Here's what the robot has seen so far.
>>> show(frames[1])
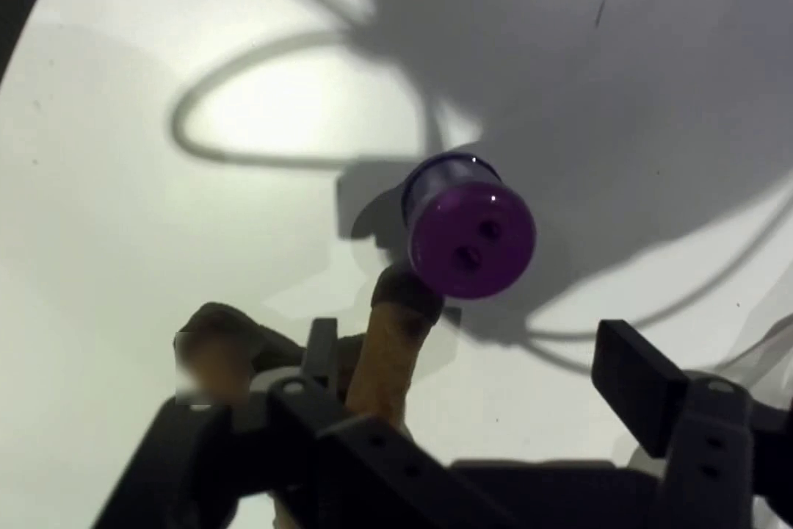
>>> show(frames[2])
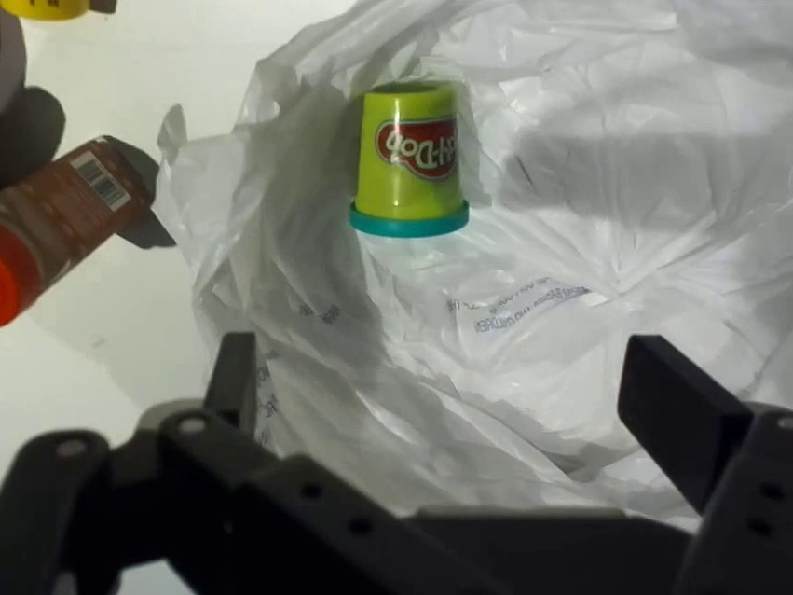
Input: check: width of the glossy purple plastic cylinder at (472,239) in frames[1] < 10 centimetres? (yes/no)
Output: yes
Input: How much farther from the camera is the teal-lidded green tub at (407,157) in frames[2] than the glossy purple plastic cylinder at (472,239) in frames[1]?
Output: 8.4 centimetres
